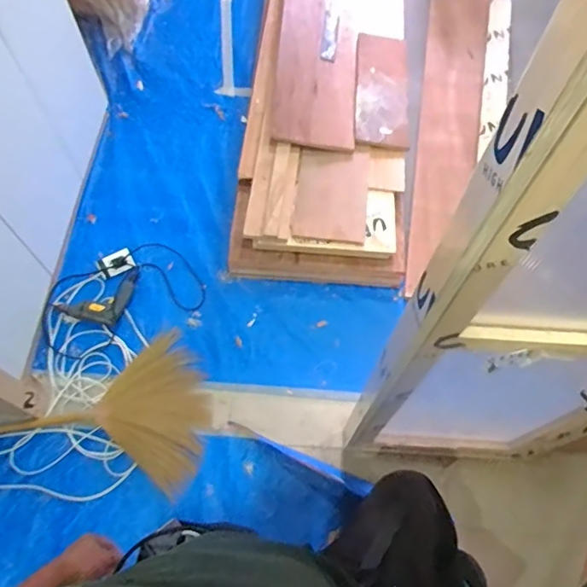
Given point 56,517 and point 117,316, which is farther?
point 117,316

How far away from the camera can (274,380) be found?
1.651 meters

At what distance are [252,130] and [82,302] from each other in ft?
2.868

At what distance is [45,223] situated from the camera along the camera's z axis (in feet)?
5.489

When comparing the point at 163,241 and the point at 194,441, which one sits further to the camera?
the point at 163,241

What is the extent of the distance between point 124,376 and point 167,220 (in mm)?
648

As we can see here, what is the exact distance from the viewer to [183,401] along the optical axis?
5.250 ft

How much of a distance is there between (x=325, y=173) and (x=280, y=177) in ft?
0.561

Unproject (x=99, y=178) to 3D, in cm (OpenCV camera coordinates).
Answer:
(-75.8, -44.8, 197.0)

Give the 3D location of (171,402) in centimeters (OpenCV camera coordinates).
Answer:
(-38.3, 34.3, 159.2)

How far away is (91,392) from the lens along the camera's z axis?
1.602 meters

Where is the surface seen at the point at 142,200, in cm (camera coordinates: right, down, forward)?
(-59.1, -36.3, 198.1)

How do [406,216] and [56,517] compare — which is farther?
[406,216]

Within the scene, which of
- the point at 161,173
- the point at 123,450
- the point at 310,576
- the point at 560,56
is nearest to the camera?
the point at 560,56

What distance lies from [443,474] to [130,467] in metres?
0.930

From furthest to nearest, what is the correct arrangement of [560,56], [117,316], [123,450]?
[117,316] > [123,450] > [560,56]

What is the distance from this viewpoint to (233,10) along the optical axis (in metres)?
2.553

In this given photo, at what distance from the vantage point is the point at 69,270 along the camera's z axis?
1.840 meters

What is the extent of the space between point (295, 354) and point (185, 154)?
986 millimetres

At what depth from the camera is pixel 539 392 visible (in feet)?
4.299

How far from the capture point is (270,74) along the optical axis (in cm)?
203.2

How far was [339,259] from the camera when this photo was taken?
1752mm

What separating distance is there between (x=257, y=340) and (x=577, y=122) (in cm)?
141.1
